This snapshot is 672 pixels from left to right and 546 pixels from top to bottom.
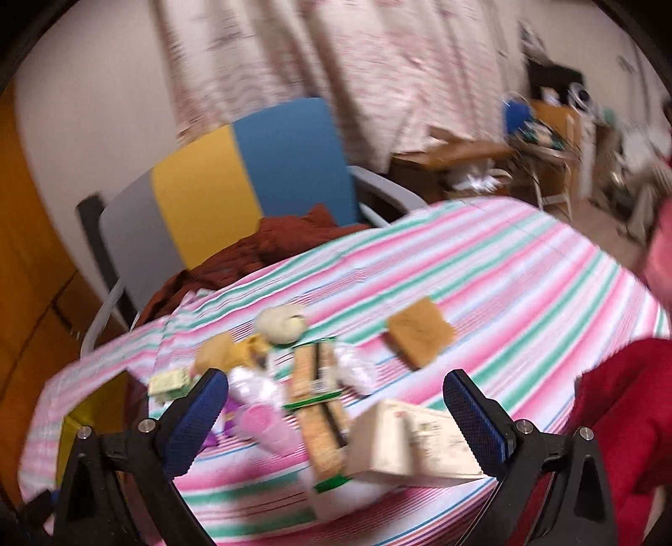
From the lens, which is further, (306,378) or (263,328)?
(263,328)

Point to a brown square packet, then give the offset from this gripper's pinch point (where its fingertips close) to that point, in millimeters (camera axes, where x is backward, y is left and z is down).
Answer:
(420, 334), offset (-148, -95, 9)

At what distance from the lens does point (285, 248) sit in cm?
53.0

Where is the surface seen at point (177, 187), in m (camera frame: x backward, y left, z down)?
(-0.814, 0.621, -0.420)

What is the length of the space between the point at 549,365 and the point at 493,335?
8.6cm

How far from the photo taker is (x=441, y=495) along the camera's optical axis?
16.1cm

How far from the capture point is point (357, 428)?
0.175m

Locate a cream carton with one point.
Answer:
(414, 445)

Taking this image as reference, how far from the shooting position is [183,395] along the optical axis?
30.5 centimetres

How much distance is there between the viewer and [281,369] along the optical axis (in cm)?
32.7

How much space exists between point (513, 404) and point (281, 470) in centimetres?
25.0

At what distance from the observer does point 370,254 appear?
459 mm

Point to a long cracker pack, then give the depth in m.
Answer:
(319, 416), 0.237 m

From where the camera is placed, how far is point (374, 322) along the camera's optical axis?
1.145 ft

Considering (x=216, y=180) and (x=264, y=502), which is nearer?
(x=264, y=502)

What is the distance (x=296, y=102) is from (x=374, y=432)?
1.083 meters

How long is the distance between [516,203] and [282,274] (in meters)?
0.573

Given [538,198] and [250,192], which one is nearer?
[250,192]

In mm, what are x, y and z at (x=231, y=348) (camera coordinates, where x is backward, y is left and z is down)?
(-299, 128, 67)

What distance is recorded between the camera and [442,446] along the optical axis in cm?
14.0
